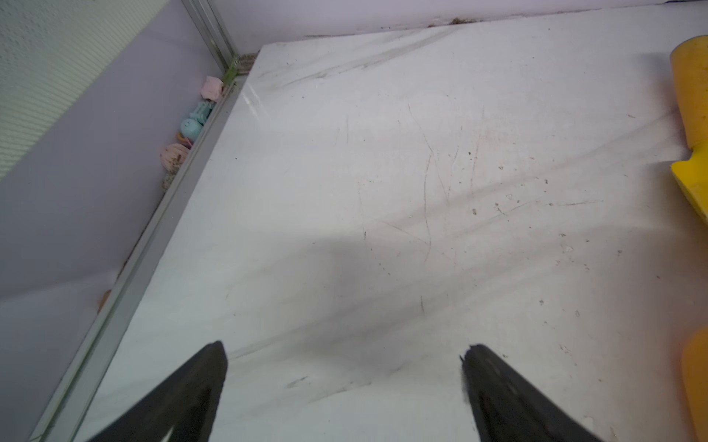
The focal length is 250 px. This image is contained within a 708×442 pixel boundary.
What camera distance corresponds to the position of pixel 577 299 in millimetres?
174

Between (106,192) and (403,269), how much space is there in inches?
13.51

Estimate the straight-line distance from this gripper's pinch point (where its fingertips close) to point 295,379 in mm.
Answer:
112

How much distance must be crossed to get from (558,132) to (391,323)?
0.234m

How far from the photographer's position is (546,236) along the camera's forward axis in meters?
0.197

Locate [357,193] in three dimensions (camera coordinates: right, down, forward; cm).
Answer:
(0.9, -2.3, 24.6)

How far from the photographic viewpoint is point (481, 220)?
212 mm

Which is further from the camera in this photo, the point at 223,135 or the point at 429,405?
the point at 223,135

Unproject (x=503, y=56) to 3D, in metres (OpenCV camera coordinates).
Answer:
(0.187, -0.183, 0.300)

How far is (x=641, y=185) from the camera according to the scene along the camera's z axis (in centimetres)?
20.3

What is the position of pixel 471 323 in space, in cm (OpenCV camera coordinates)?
(8.8, 7.1, 17.8)

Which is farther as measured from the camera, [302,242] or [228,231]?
[228,231]

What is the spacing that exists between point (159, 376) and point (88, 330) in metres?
0.156

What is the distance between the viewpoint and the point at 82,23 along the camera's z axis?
5.54 inches

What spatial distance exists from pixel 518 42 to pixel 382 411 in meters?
0.400

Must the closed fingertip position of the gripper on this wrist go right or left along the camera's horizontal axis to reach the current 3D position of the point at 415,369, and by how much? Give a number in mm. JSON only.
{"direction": "right", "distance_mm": 46}

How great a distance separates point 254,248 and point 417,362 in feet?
0.546

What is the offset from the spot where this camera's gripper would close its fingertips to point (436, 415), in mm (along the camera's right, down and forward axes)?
(56, 67, 63)

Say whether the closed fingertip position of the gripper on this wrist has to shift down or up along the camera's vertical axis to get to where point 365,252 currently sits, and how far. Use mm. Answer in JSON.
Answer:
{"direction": "up", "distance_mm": 22}

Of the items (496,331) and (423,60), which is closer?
(496,331)

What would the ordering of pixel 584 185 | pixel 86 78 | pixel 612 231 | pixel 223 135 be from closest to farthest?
pixel 86 78 → pixel 612 231 → pixel 584 185 → pixel 223 135

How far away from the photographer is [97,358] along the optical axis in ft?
0.743

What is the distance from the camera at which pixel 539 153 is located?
0.233 metres

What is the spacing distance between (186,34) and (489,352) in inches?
19.74

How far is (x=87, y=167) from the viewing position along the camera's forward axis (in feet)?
0.881

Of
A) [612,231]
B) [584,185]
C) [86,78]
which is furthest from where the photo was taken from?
[584,185]

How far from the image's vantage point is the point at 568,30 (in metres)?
0.302
